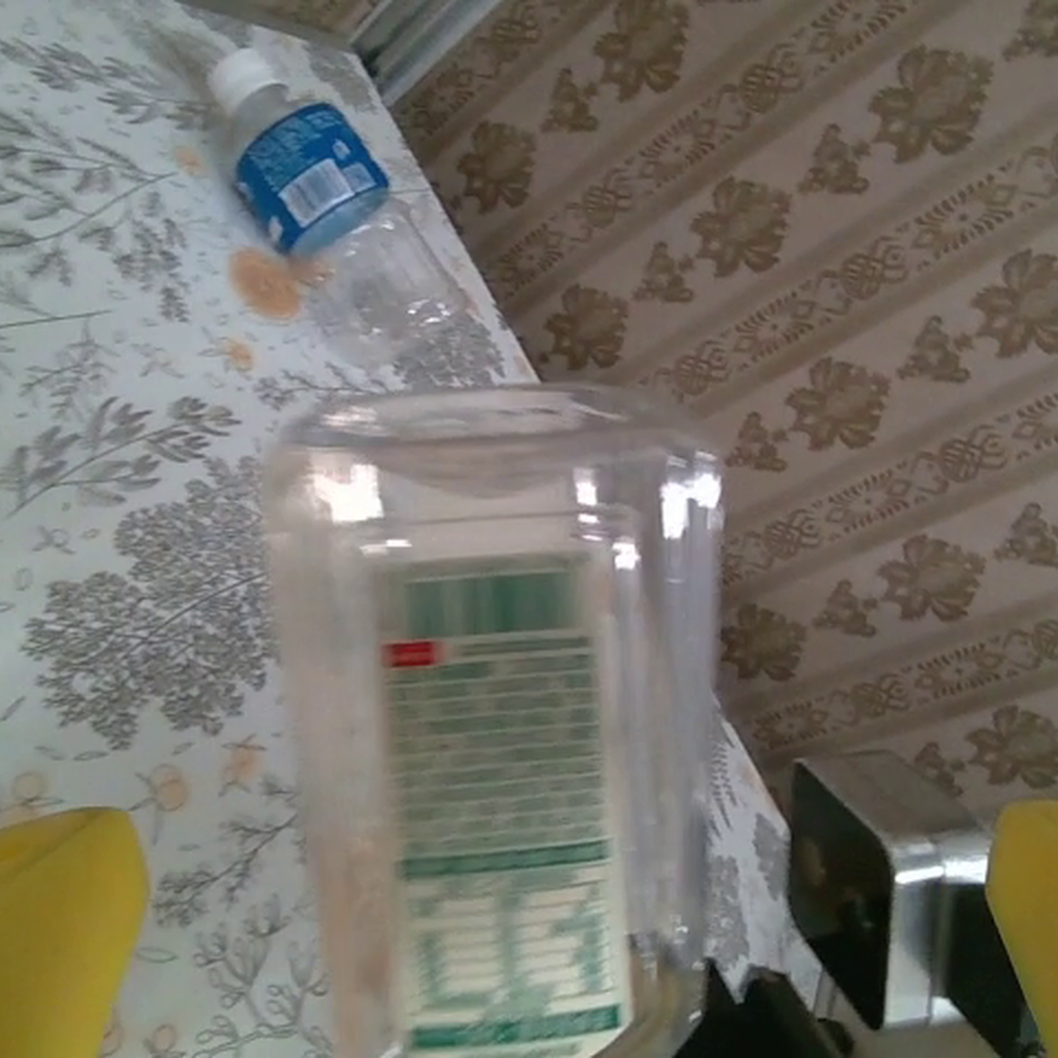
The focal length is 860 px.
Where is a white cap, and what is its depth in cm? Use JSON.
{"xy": [243, 71], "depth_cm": 40.7}
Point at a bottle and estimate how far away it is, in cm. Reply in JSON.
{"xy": [316, 192], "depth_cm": 40.1}
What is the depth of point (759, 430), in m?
0.62
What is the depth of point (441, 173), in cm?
67.5
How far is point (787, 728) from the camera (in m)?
0.68
